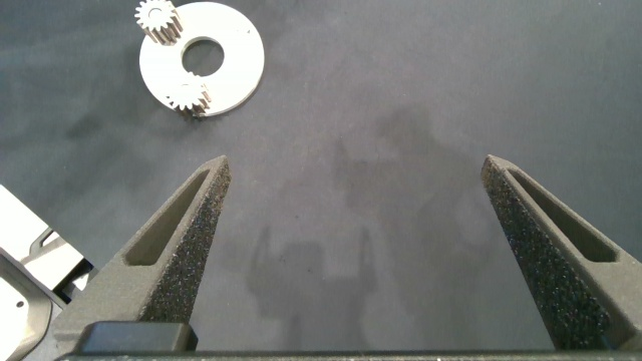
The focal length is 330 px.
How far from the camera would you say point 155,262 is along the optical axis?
3.21 inches

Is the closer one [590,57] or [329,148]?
[329,148]

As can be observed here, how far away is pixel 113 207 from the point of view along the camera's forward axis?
0.345 m

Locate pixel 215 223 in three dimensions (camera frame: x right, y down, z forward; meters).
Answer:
(-0.038, 0.015, 0.112)

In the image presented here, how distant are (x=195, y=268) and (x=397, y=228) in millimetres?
293

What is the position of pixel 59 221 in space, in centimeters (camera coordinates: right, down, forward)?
(-27.9, 4.2, 33.9)

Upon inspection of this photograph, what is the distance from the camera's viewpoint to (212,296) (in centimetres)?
33.6

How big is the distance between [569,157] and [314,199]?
306 millimetres

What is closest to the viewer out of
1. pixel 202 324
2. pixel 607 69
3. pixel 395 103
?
pixel 202 324

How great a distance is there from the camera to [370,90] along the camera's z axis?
382 millimetres

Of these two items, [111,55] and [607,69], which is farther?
[607,69]

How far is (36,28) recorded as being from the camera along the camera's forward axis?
37.2 centimetres

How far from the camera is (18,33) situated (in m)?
0.370

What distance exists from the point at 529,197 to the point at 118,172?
0.381 m

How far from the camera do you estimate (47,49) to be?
0.369m

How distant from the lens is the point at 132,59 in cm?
37.2

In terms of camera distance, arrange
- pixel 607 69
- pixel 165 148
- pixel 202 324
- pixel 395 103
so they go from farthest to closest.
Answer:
pixel 607 69 > pixel 395 103 > pixel 165 148 > pixel 202 324

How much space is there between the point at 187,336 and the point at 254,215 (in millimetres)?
290

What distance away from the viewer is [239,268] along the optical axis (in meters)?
0.342

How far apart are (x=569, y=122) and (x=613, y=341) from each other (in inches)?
16.33

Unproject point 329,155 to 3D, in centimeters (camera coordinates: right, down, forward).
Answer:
(0.5, -2.8, 36.7)

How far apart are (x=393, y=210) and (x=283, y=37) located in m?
0.240
